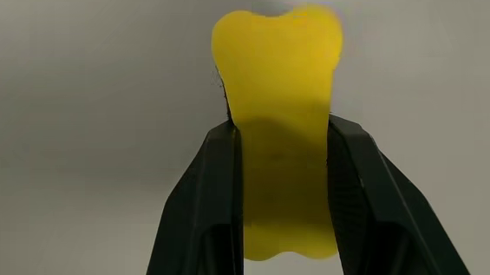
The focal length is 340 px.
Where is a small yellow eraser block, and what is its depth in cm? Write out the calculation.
Pixel: (280, 126)
Edge pixels: (276, 16), (283, 251)
Size in pixels = sqrt((283 - 276)**2 + (251 - 16)**2) = 235 px
Physical size ~ 6.0 cm
Depth = focal length * physical size / size in pixels = 340 * 6.0 / 235 = 8.7 cm
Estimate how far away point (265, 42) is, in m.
0.085
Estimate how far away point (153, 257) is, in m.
0.059
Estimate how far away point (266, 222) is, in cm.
8.6
